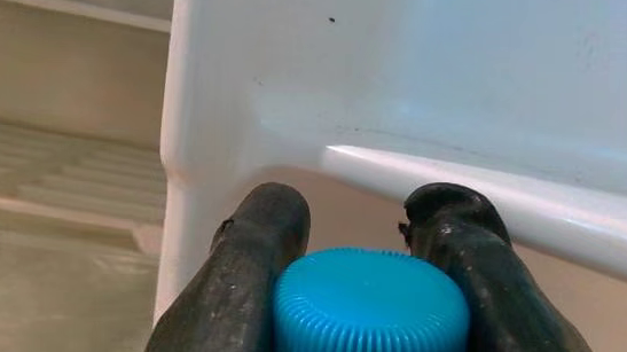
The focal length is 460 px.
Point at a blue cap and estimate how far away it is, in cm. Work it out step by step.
Pixel: (374, 323)
Endpoints: (275, 343), (464, 343)
Size in the image = 464 - 275 = 189 px
True size ~ 2.6 cm
Distance from the camera = focal length * true size / size in the image = 460 * 2.6 / 189 = 6.3 cm
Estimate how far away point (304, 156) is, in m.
0.117
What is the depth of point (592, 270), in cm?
8.6
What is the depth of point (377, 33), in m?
0.143
